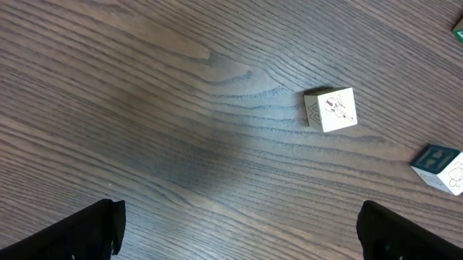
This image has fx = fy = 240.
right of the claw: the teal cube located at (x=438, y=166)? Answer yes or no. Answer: Yes
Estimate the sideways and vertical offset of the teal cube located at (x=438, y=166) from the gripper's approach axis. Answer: 18.9 cm right, then 5.1 cm down
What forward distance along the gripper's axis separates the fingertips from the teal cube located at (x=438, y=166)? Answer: 10.7 cm
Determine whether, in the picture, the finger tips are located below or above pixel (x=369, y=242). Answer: Above
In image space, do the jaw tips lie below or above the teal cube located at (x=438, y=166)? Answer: Below
